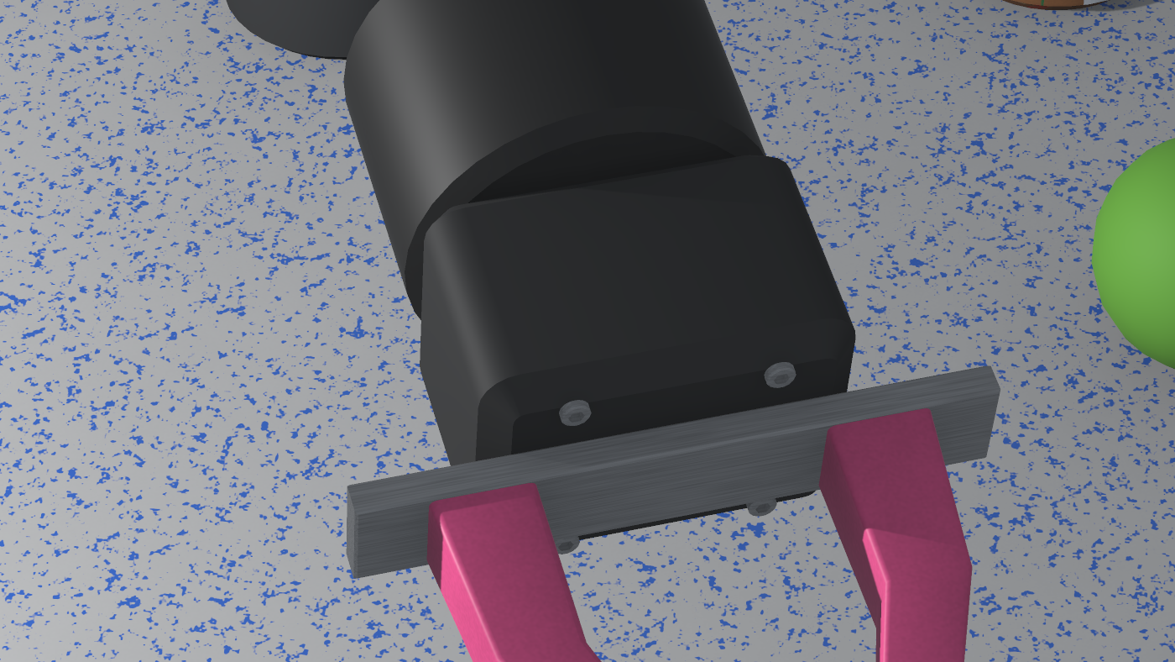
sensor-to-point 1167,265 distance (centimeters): 99.0
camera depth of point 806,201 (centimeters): 107.6
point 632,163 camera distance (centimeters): 68.3
